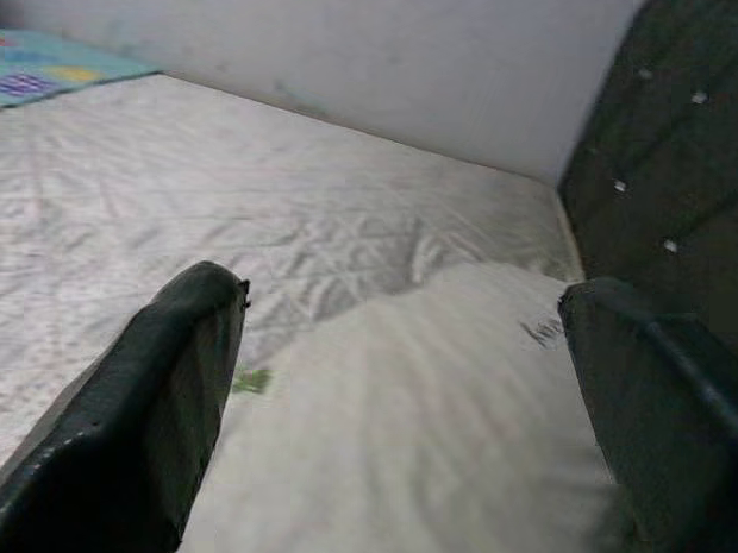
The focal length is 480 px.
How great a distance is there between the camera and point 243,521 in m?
0.290

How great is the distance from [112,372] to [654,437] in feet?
0.251

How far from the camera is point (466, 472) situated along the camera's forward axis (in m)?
0.323

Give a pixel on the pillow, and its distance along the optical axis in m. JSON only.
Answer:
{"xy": [438, 394], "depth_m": 0.369}

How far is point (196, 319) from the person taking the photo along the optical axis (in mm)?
74

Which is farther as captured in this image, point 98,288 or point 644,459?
point 98,288

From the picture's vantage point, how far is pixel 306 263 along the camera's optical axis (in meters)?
0.780

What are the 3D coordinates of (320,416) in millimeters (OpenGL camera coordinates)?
(-34, -99, -344)

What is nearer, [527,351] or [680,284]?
[527,351]

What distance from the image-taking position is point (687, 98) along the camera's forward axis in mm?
747

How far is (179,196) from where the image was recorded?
0.866 metres

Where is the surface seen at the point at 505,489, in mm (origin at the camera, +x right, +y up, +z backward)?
(90, -141, -322)

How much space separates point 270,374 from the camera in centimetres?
39.6

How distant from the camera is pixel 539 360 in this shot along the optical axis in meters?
0.422

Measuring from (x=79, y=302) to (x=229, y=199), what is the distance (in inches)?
14.14

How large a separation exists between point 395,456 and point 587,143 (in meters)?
1.082

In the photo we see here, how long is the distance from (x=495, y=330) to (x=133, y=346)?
1.350 ft
